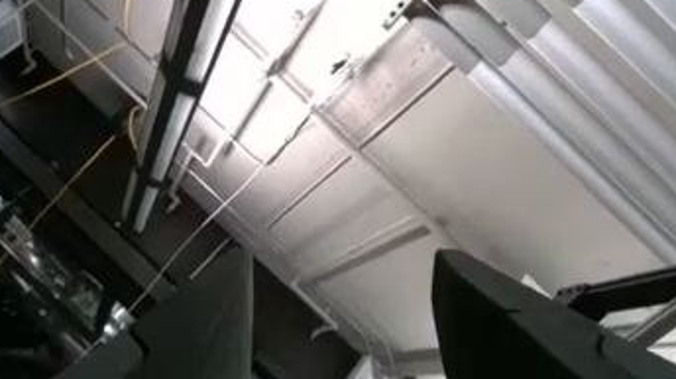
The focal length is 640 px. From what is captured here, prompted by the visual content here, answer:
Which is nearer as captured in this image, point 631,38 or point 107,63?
point 631,38

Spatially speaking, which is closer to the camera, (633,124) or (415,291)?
(633,124)

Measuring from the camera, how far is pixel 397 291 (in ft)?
9.120

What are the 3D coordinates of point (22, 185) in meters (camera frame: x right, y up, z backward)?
(-1.690, 0.021, -3.278)

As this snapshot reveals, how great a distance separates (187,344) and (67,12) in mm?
3411

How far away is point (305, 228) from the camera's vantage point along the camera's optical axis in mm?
2926

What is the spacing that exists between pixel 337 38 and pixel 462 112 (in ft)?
1.545

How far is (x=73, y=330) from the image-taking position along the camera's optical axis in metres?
3.314

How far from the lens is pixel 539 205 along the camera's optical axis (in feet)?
6.622

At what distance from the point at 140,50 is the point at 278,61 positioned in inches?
40.39

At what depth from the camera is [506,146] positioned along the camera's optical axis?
1937mm

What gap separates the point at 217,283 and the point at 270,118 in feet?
8.178

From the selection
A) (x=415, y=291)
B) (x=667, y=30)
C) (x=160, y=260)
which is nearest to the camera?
(x=667, y=30)

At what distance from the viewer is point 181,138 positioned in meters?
2.217

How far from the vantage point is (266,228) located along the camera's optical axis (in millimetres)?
3166

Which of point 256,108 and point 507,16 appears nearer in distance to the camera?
point 507,16

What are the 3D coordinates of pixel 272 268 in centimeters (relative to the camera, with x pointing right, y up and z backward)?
(-35.7, -41.7, -339.2)

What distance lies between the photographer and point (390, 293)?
283.1cm

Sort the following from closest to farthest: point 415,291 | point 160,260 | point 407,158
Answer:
point 407,158 < point 415,291 < point 160,260

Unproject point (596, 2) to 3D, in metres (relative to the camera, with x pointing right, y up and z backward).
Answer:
(0.486, 0.354, -1.230)

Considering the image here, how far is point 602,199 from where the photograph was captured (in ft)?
4.976

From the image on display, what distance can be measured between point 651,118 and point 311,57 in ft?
3.773

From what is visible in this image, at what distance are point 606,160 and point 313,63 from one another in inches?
42.19
